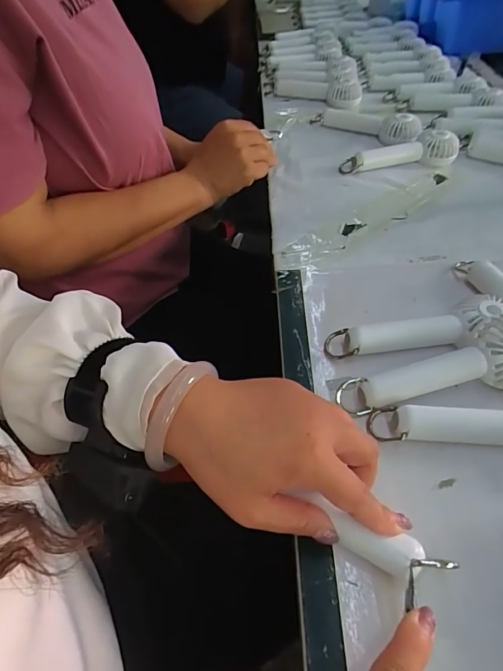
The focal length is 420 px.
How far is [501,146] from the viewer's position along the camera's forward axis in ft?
1.891

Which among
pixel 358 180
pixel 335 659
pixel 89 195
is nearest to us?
pixel 335 659

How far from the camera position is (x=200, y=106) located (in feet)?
3.857

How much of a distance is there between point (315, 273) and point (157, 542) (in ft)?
0.949

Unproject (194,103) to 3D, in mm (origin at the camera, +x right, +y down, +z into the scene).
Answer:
(-158, -641, 1165)

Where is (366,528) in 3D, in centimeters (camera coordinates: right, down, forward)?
(6.7, 11.1, 24.4)

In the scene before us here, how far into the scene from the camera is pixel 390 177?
0.555m

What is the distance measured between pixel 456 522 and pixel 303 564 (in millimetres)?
105

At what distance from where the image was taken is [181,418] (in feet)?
0.774

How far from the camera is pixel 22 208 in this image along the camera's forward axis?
364mm

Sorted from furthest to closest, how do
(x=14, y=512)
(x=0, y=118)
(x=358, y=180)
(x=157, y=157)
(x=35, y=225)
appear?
(x=358, y=180) → (x=157, y=157) → (x=35, y=225) → (x=0, y=118) → (x=14, y=512)

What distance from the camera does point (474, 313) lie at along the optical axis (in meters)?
0.355

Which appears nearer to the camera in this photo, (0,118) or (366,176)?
(0,118)

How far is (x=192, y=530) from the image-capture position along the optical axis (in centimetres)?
34.7

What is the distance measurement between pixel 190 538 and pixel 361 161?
0.488 m

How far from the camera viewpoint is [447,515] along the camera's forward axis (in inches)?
10.99

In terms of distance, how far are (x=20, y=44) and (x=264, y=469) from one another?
34.6 cm

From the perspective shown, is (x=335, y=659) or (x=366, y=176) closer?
(x=335, y=659)

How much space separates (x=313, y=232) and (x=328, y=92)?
0.380 m

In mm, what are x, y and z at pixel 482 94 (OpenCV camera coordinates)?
(362, -377, 661)

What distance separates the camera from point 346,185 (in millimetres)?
552

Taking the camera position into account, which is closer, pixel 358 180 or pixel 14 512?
pixel 14 512

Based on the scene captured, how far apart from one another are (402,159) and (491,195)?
0.403 ft
